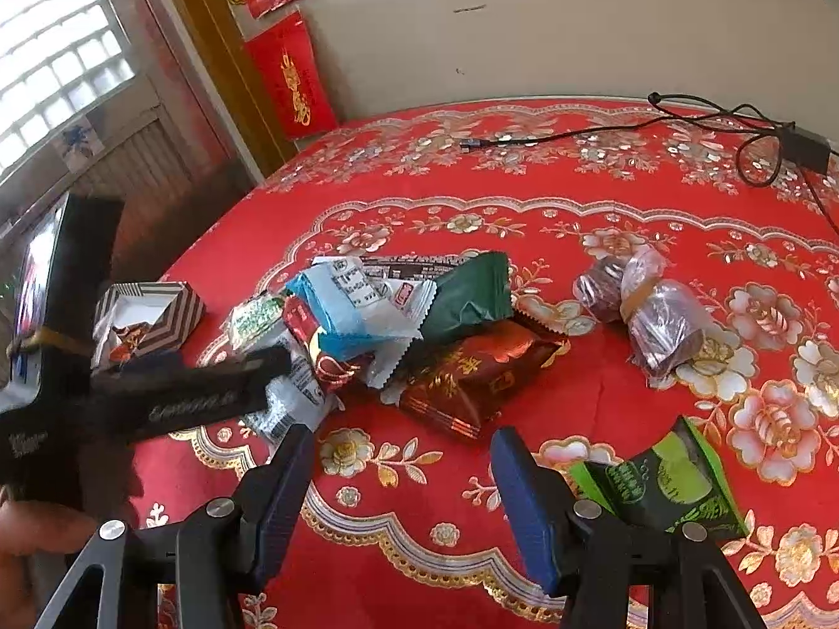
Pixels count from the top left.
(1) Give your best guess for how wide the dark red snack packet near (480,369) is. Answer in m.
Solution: roughly 0.04 m
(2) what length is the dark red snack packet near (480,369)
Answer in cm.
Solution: Best guess, 6 cm.
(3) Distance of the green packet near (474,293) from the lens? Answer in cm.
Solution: Its depth is about 19 cm.
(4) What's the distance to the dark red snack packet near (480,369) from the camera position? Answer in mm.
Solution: It's about 168 mm away.
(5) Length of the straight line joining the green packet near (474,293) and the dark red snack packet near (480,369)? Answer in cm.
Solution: Just about 4 cm.
